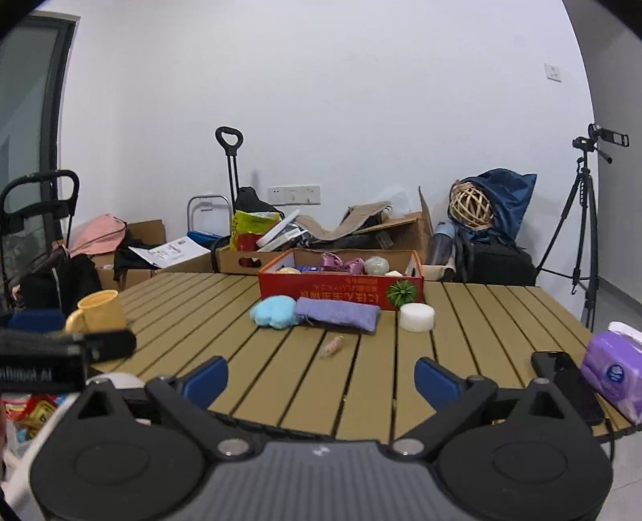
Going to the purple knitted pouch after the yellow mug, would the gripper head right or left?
right
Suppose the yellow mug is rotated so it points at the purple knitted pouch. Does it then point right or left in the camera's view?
right
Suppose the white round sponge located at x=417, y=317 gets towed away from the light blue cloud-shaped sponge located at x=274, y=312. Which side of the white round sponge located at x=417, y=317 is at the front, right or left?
right
